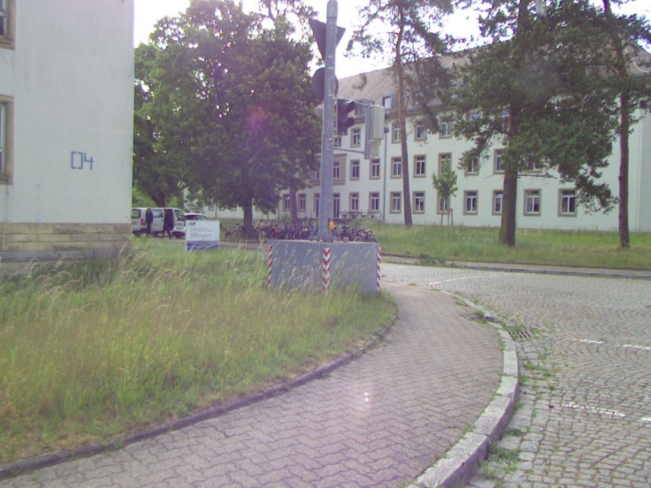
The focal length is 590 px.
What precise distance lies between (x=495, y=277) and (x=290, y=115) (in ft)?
55.3

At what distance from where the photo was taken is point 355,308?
317 inches

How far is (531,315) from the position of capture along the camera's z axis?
1049cm

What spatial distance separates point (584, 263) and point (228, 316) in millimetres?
16320

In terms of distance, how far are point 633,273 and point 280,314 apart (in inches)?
599

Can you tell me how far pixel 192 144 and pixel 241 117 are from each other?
2.86m

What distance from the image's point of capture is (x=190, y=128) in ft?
91.3

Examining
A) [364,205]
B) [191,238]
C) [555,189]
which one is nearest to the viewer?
[191,238]

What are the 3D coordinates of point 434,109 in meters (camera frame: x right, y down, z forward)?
(8.41, -10.00, 46.19)

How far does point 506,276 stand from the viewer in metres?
16.4

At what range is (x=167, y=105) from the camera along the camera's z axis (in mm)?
29359

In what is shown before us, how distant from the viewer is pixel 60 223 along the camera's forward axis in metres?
15.9

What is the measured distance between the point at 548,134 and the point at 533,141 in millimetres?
549

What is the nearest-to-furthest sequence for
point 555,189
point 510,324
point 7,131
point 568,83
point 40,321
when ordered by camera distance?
point 40,321
point 510,324
point 7,131
point 568,83
point 555,189

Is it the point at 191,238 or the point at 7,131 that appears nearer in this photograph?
the point at 7,131

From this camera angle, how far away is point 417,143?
195 feet

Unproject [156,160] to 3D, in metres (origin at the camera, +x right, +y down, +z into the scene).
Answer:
(-14.61, -6.95, 49.64)

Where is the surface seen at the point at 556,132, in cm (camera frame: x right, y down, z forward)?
(776, -364, 2048)

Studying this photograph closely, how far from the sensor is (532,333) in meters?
9.30

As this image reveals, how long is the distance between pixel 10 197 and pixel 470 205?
47.1m

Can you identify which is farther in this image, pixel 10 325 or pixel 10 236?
pixel 10 236

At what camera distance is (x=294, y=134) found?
2947 centimetres

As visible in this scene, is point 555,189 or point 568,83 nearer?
point 568,83
